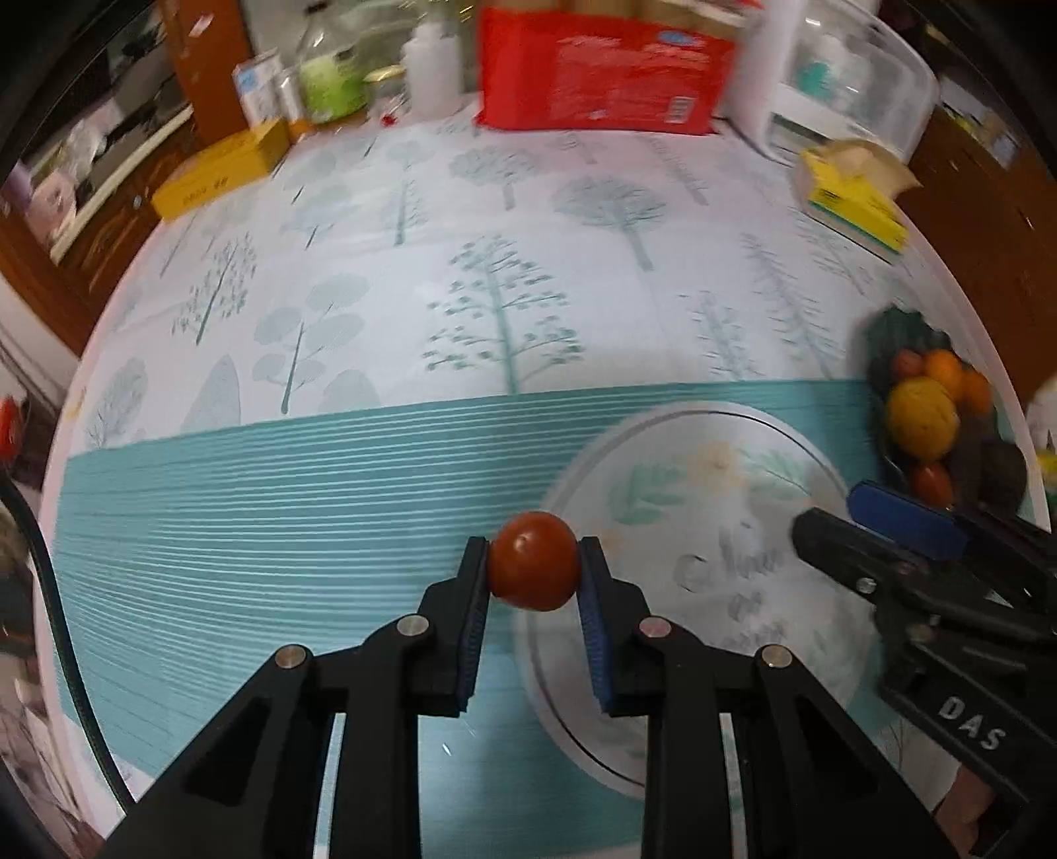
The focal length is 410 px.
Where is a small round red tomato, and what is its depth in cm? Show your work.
Location: (534, 561)
Endpoints: (487, 561), (579, 561)
Apparent span = 579 - 487 = 92 px
Real span ≈ 2.4 cm
Distance from the camera = focal length * real span / apparent span = 410 * 2.4 / 92 = 10.7 cm
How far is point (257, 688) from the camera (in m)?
0.052
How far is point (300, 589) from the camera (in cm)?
15.8
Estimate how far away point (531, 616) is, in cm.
15.8
